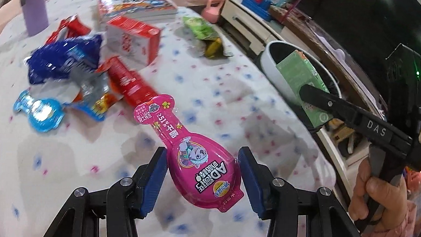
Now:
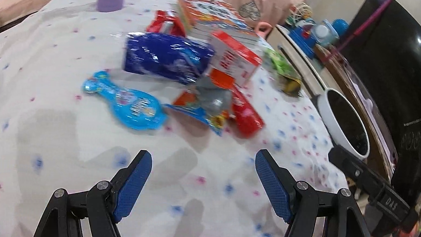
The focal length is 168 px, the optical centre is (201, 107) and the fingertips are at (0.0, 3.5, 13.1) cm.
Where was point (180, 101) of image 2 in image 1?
[79, 96]
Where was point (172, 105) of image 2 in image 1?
[70, 102]
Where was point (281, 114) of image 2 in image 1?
[200, 81]
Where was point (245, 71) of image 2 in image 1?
[143, 48]
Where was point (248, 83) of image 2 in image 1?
[155, 59]
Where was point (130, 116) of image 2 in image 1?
[39, 122]
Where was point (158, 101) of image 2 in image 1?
[59, 102]
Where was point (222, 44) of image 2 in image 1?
[117, 29]
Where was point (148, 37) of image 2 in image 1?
[42, 49]
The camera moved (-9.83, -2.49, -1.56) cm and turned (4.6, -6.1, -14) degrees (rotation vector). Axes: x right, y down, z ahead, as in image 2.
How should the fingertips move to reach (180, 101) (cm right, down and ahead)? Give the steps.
Match in image 1: (79, 96)
Lens distortion: too large to triangulate
Depth ≈ 18.8 cm
Right of the camera = (x - centre x) * depth / focal length = (180 - 201) * 18.8 / 168 = -2.4 cm
Down from the camera = (y - centre y) * depth / focal length = (101 - 107) * 18.8 / 168 = -0.7 cm
Offset = (right, down, depth) - fingertips = (-2.4, -0.7, 18.8) - (0.0, 3.5, 13.1) = (-2.4, -4.2, 5.7) cm
Between the fingers? no
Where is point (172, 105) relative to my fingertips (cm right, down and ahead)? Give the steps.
Match in image 1: (70, 102)
Lens distortion: too large to triangulate
Depth ≈ 17.8 cm
Right of the camera ≈ -3.2 cm
Down from the camera ≈ -0.3 cm
Offset = (right, down, depth) - fingertips = (-3.2, -0.3, 17.8) - (0.0, 3.5, 13.1) = (-3.2, -3.8, 4.7) cm
Between the fingers? no
